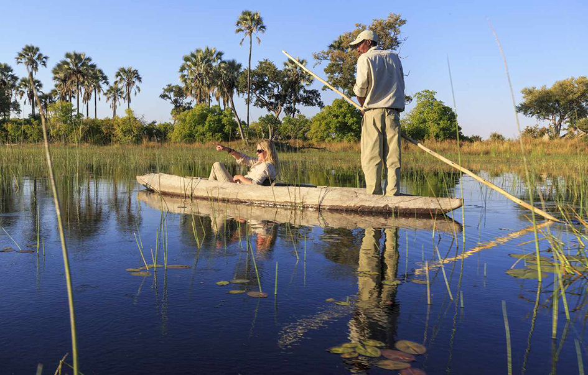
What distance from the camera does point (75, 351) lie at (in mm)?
1103

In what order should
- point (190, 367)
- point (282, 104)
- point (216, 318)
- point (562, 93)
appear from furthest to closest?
point (282, 104) → point (562, 93) → point (216, 318) → point (190, 367)

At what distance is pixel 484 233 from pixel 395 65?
258cm

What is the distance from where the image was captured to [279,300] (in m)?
3.09

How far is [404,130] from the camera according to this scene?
35188mm

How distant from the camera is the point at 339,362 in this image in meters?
2.22

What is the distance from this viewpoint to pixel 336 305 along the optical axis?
300 centimetres

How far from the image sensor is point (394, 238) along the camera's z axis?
517cm

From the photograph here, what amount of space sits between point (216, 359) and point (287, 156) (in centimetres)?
2026

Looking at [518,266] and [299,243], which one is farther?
[299,243]

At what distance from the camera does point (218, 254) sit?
436 centimetres

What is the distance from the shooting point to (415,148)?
23750 mm

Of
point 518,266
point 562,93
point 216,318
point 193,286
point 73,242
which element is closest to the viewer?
point 216,318

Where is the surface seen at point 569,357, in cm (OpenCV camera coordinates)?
(134, 83, 229)

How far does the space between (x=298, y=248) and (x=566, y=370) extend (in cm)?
282

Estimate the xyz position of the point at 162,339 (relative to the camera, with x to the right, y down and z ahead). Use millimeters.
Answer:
(-688, 796, 2459)

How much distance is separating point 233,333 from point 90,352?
0.71 metres

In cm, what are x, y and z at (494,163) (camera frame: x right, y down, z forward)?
(841, -99, 1970)

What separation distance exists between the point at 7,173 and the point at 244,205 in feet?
24.7

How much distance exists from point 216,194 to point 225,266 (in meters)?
4.08

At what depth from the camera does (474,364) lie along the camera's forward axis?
2.22 m

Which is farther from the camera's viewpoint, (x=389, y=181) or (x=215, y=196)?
(x=215, y=196)

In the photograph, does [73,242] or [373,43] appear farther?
[373,43]
